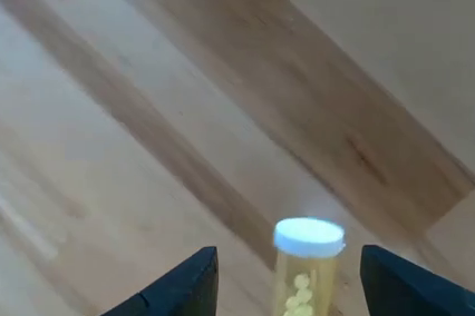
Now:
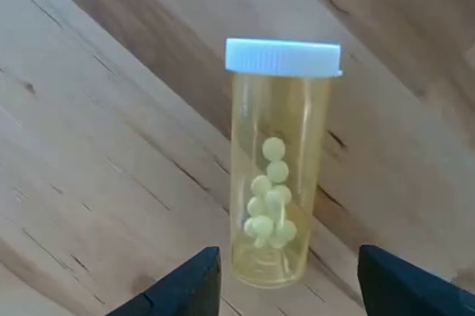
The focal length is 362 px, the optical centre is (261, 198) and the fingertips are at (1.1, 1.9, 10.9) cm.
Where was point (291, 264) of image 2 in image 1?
out of view
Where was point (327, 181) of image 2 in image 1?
[338, 304]
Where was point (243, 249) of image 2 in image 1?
out of view
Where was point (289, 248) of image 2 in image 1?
out of view
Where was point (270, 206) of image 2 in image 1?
out of view
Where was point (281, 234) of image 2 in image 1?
out of view
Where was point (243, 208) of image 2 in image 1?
out of view
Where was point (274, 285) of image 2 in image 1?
out of view
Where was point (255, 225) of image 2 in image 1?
out of view
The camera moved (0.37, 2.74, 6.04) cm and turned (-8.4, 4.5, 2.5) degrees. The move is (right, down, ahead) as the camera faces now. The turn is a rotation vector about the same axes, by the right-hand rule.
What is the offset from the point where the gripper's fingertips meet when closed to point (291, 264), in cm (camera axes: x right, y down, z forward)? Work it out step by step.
In image 1: out of view, so can't triangulate
Depth by eye ~ 11.3 cm
Right of the camera = (x - centre x) * depth / focal length = (291 - 261) * 11.3 / 362 = 0.9 cm
Down from the camera = (y - centre y) * depth / focal length = (264 - 198) * 11.3 / 362 = 2.1 cm
From the fingertips = (right, down, depth) - fingertips = (0.9, 2.1, 11.3) - (1.1, 1.9, 10.9) = (-0.2, 0.2, 0.4) cm
Between the fingers? yes
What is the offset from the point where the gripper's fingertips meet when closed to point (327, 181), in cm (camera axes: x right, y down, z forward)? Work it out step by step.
In image 1: (338, 304)
Lens distortion: small
Without the rotation = (338, 304) rotated by (8.4, -4.5, -2.5) degrees = (310, 245)
Shift in y = 245 - 181 = 64 px
Pixels from centre = 245 - 198 = 47 px
Depth = (focal length * move down - pixels from centre * move ahead) / shift = (362 * 2.74 - 47 * 6.04) / 64 = (991.88 - 283.88) / 64 = 708 / 64 = 11.1 cm
Right of the camera = (x - centre x) * depth / focal length = (327 - 261) * 11.1 / 362 = 2.0 cm
Down from the camera = (y - centre y) * depth / focal length = (181 - 198) * 11.1 / 362 = -0.5 cm
From the fingertips = (right, down, depth) - fingertips = (2.0, -0.5, 11.1) - (1.1, 1.9, 10.9) = (0.9, -2.4, 0.2) cm
Between the fingers? no
